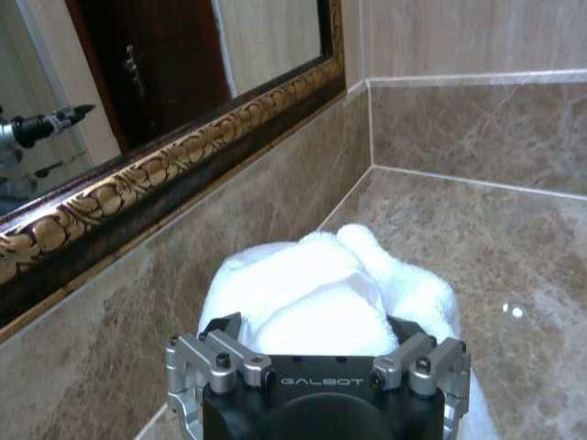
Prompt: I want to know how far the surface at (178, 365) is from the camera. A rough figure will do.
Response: 6 inches

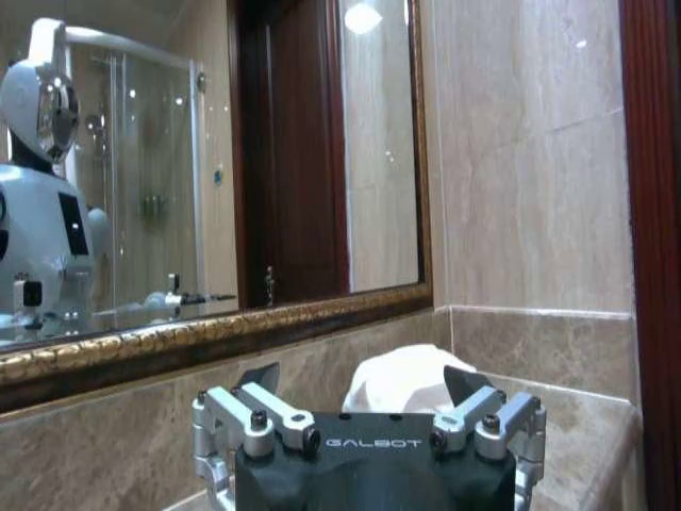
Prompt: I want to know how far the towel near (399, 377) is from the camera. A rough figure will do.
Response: 19 inches

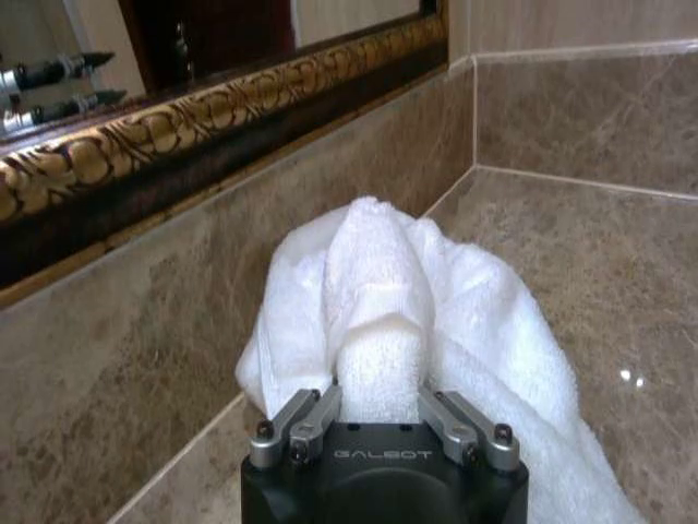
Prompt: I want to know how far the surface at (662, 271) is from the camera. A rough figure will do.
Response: 13 inches

